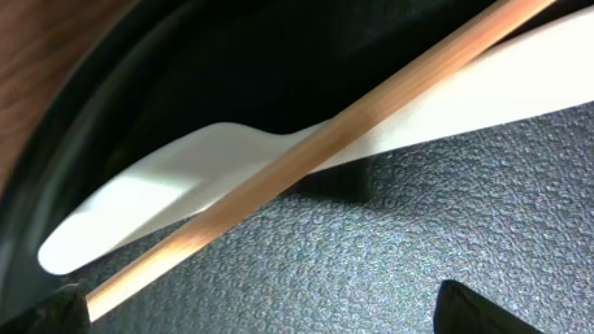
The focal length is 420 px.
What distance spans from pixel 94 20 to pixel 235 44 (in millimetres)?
42

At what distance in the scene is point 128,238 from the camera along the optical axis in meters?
0.12

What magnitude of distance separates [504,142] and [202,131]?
83 mm

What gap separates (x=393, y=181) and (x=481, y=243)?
0.03 metres

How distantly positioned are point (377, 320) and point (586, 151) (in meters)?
0.08

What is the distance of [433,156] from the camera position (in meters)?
0.12

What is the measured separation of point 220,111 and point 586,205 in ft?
0.35

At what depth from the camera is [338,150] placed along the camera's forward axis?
110 millimetres

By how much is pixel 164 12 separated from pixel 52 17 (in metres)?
0.04

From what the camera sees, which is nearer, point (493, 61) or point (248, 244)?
point (493, 61)

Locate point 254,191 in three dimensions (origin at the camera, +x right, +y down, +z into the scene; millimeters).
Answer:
(-11, 6, 111)

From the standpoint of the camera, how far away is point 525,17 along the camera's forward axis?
0.337 ft

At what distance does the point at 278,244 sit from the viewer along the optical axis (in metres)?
0.13

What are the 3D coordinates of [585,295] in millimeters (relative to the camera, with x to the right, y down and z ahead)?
(84, 38, 131)

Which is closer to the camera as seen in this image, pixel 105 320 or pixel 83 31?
pixel 83 31

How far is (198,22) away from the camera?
11.2 cm

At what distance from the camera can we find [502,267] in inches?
5.09

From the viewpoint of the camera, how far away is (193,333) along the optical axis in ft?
0.45

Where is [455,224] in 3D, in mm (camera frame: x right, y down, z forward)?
(45, 16, 126)

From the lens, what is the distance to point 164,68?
11.5cm
